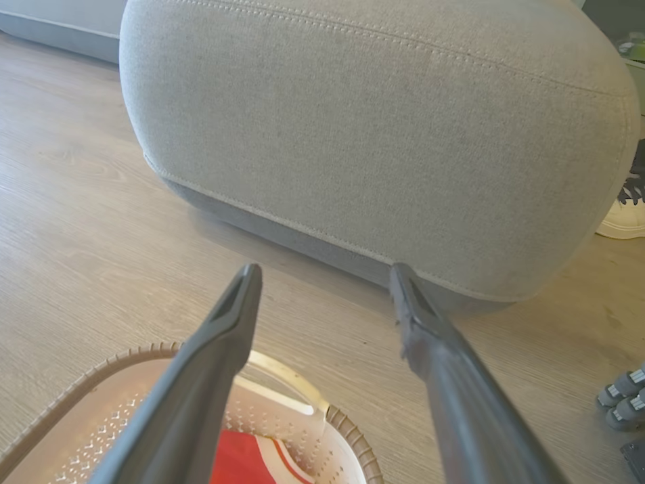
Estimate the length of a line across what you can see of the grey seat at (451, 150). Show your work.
True span ≈ 54.2 cm
Opposite edges: (144, 150), (633, 150)
Span in pixels = 633 - 144 = 489 px
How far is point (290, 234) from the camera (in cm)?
44.1
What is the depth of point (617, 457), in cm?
37.2
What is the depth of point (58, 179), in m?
0.592
